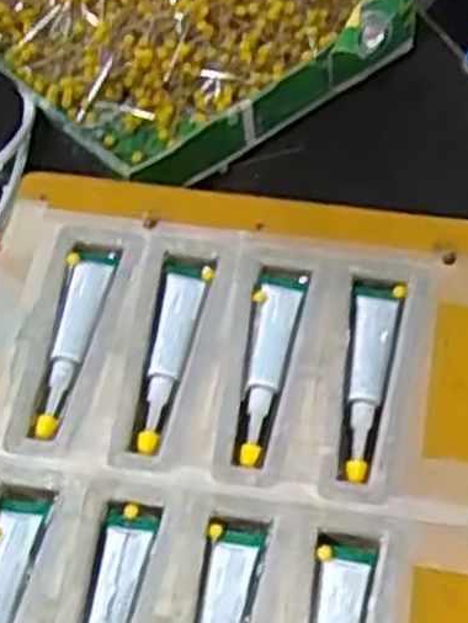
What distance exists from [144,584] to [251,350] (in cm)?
10.2

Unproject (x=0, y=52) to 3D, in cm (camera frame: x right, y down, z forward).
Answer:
(-12.7, -14.1, 54.1)

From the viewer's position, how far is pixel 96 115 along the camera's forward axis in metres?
0.523

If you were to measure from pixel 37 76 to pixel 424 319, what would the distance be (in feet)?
0.834

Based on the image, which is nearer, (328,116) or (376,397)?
(376,397)

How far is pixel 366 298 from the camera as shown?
0.428 meters

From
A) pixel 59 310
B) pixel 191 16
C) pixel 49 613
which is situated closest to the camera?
pixel 49 613

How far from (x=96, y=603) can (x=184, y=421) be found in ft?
0.249

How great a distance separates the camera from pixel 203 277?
1.447 ft

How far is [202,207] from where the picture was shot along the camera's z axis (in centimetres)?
45.2

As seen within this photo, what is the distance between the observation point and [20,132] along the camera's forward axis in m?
0.513

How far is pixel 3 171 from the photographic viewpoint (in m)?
0.511

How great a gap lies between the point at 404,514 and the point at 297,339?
85mm

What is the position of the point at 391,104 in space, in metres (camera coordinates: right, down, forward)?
(0.086, -0.113, 0.532)

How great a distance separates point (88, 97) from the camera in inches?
20.63

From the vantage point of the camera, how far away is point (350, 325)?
0.423 meters

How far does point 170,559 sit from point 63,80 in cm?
26.9

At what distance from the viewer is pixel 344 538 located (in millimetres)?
378

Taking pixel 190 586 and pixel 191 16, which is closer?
pixel 190 586

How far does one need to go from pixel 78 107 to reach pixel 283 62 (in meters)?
0.112

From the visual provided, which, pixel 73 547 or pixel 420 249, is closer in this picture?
pixel 73 547

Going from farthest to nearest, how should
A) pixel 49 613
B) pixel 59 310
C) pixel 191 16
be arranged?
1. pixel 191 16
2. pixel 59 310
3. pixel 49 613

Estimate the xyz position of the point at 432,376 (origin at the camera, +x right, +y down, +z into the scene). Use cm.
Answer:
(8.2, 2.6, 40.4)
